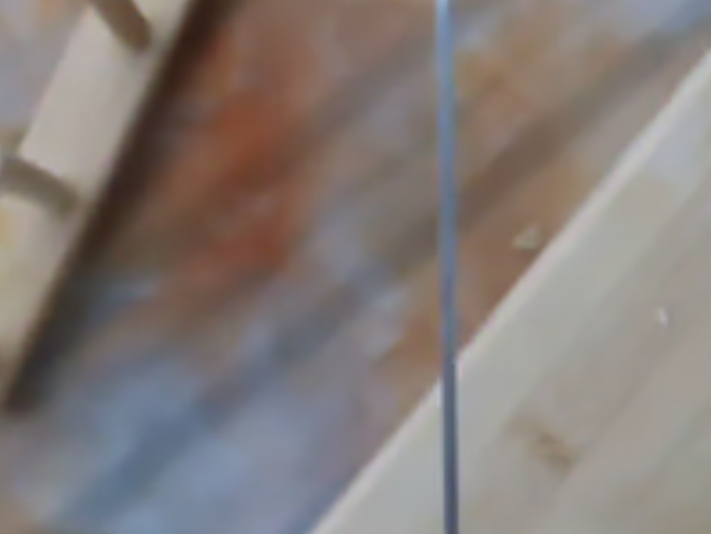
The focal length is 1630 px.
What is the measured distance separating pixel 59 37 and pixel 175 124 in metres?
0.035

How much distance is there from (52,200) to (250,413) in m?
0.073

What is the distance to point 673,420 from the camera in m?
0.404

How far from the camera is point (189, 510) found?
16.36 inches

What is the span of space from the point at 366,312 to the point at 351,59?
0.065 meters

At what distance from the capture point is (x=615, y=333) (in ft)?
1.328

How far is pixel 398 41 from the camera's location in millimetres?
423

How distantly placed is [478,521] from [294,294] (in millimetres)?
75

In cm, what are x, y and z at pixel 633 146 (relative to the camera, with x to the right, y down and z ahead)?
(7.1, -3.1, 41.5)

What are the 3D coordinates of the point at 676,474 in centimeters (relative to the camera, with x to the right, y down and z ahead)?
(8.1, 5.2, 40.4)

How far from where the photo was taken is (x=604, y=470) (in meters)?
0.403

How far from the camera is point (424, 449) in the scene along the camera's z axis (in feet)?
1.319

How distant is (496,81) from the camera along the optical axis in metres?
0.423

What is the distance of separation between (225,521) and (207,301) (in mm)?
56

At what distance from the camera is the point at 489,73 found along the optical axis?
1.389 ft

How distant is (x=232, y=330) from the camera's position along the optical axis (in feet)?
1.371

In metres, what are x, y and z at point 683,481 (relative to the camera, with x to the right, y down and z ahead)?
(0.083, 0.054, 0.404)
